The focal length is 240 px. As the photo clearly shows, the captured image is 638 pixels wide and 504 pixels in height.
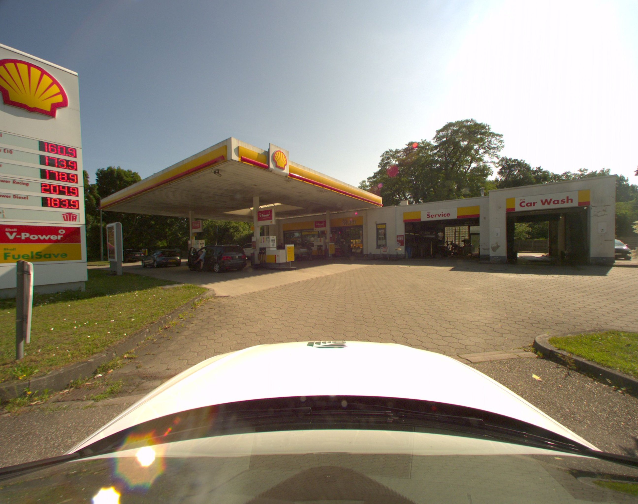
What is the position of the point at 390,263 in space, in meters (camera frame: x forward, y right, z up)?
(16.51, 4.65, -0.87)

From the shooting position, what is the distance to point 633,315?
461cm

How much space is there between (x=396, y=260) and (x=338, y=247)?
7.05 metres

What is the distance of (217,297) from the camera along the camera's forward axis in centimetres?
735

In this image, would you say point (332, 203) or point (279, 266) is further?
point (332, 203)

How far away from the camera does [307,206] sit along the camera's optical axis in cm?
2032

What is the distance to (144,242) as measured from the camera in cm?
3809

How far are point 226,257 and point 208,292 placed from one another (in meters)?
6.27

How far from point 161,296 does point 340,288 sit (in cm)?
555

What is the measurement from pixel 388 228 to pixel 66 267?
63.1 ft

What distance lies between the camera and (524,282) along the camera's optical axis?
8.22m

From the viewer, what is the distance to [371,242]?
71.3 ft

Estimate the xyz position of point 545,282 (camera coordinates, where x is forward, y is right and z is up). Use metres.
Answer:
(8.10, 7.53, -1.05)

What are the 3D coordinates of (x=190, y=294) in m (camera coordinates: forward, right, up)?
(7.36, -4.11, -1.33)

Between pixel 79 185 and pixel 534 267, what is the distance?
18.8 meters

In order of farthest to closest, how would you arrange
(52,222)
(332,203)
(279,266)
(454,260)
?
(332,203) > (454,260) > (279,266) > (52,222)

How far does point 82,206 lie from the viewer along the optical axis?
7.77 m

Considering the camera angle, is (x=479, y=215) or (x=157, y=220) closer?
(x=479, y=215)

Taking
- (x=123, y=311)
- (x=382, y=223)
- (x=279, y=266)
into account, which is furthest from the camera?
(x=382, y=223)

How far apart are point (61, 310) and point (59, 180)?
14.4 ft

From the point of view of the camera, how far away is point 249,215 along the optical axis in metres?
25.9

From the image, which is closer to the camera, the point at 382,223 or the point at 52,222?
the point at 52,222

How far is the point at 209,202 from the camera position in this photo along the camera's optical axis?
18.0 m
